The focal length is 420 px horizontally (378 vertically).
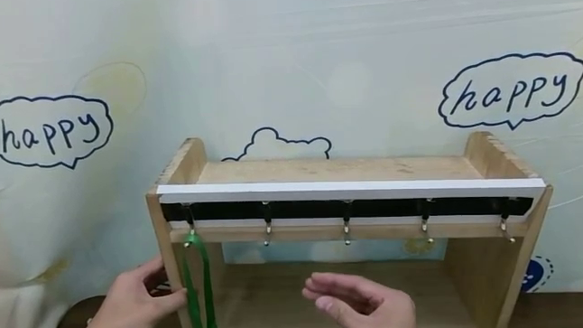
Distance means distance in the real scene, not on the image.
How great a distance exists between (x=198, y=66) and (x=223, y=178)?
0.167 m

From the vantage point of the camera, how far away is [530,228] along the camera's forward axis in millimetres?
431

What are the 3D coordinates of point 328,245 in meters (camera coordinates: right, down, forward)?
(0.065, 0.159, 0.730)

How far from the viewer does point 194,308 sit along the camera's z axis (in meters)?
0.470

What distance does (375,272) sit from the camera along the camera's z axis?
2.326 feet

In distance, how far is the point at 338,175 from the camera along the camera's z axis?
0.565 m

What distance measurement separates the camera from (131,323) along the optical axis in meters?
0.419

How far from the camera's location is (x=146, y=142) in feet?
2.101

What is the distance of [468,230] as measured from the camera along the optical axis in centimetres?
43.4

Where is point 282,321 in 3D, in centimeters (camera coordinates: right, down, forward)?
(-1.2, 24.6, 58.0)

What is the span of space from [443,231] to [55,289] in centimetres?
67.7

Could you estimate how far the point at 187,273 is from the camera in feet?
1.489

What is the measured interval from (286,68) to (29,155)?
1.210 feet

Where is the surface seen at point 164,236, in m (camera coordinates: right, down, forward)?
(-0.132, 0.084, 0.441)

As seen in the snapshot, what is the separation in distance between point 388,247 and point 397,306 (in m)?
0.347

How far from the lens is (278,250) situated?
73.4 cm
